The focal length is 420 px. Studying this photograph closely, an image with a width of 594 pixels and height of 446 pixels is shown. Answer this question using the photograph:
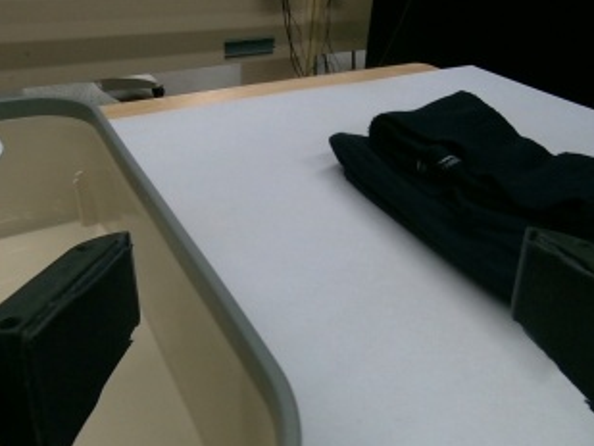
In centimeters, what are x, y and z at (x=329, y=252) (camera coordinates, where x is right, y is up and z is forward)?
(2.2, -2.1, 28.8)

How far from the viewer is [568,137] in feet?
1.616

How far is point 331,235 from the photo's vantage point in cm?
30.3

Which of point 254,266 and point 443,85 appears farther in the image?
point 443,85

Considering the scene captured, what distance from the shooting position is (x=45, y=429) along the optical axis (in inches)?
2.38

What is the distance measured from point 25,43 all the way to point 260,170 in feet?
3.995

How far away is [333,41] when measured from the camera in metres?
1.748

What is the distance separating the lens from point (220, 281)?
5.28 inches

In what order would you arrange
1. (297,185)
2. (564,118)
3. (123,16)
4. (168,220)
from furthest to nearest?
(123,16), (564,118), (297,185), (168,220)

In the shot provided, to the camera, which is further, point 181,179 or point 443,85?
point 443,85

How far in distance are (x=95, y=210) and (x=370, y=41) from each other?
159.7 cm

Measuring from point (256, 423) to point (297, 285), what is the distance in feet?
0.465

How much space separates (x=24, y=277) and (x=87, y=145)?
8.9cm

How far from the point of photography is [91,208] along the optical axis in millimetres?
277

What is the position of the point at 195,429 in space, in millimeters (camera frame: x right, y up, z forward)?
(-45, -92, 182)

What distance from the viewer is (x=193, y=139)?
16.11 inches

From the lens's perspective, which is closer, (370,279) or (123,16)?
(370,279)

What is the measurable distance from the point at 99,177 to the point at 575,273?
0.828 feet

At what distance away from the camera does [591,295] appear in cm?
7.4

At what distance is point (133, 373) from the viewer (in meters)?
0.202

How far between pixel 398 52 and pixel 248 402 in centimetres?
149.6

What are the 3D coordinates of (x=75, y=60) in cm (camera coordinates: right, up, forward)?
(-70.4, 51.7, 128.4)

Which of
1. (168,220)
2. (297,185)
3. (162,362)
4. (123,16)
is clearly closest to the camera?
(168,220)
